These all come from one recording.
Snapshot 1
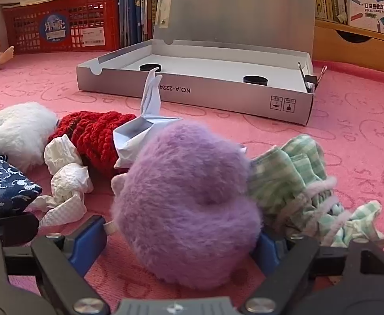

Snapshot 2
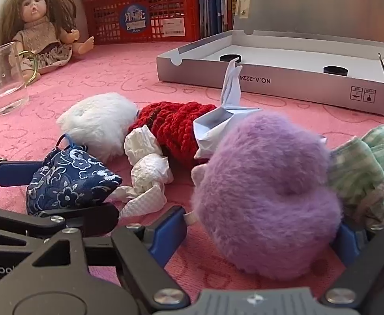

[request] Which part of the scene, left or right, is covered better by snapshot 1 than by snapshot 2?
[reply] right
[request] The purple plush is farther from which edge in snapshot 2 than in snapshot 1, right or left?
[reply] left
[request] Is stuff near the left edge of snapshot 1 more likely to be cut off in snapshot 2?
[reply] no
